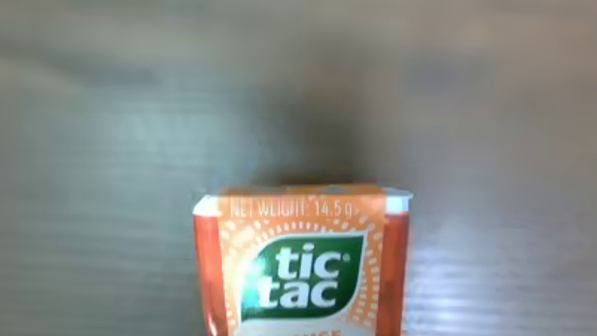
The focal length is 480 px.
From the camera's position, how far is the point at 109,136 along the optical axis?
12.8cm

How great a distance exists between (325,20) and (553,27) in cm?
6.0

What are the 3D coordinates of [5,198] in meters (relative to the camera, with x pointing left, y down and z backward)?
(0.079, 0.008, -0.128)

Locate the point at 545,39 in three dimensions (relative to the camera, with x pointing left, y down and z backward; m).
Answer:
(-0.065, -0.034, -0.129)

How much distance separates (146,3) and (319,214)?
0.274ft

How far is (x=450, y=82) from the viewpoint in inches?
5.08

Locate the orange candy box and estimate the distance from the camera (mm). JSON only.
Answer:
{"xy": [305, 290], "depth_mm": 76}

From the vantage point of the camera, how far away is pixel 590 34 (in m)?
0.13

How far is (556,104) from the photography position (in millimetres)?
130

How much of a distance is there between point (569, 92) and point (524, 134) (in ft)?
0.05

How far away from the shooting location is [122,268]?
0.425 feet

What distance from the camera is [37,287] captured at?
129 millimetres

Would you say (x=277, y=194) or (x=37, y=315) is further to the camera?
(x=37, y=315)

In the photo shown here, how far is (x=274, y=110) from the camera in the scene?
0.13 m

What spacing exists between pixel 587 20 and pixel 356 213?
0.10 meters

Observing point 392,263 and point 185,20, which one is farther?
point 185,20

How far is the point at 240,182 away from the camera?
12.9 cm
